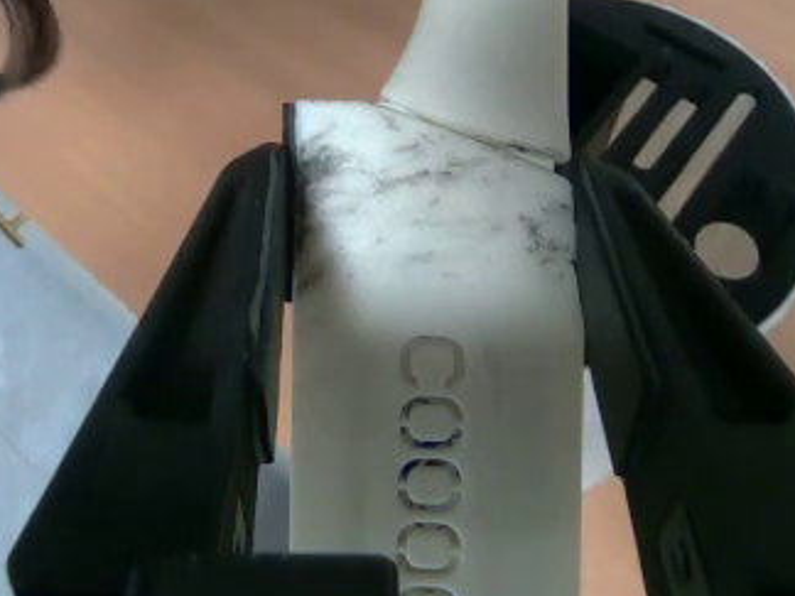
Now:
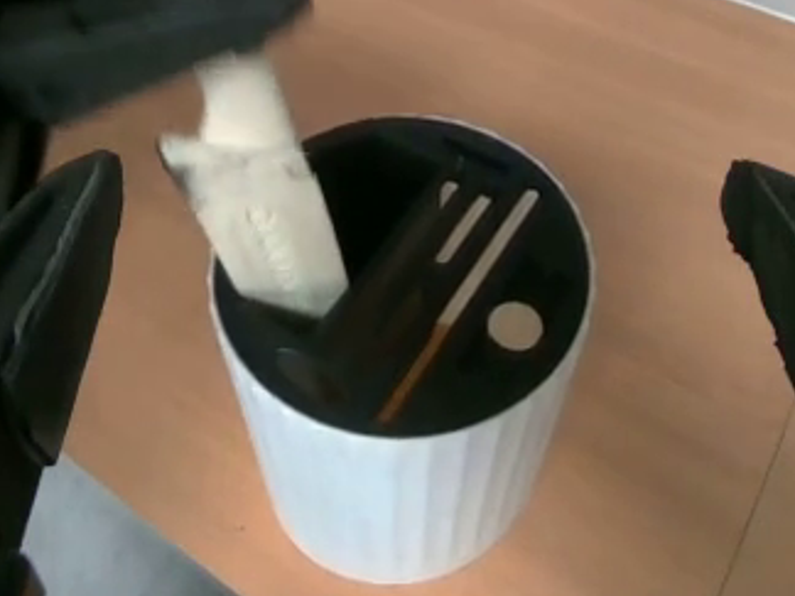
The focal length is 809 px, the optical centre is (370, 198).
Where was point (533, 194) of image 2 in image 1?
[749, 101]
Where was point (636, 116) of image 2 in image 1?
out of view
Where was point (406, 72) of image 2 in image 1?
out of view
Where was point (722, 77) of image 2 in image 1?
out of view
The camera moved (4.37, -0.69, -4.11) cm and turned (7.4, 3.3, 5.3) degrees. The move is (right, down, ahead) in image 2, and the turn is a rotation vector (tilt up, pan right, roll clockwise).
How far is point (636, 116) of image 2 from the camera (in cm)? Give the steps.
Match in image 1: out of view, so can't triangulate
Depth: about 59.1 cm
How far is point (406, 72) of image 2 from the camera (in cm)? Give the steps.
Match in image 1: out of view, so can't triangulate
Depth: about 63.8 cm
